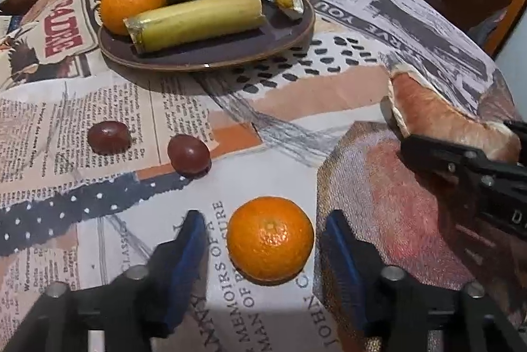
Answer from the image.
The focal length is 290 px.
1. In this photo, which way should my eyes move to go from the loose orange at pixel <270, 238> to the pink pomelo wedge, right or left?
right
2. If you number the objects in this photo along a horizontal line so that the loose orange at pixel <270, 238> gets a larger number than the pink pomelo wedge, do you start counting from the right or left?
right
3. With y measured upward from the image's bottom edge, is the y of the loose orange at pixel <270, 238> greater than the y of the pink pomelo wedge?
no
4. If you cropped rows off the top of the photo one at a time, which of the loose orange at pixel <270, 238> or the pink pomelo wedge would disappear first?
the pink pomelo wedge
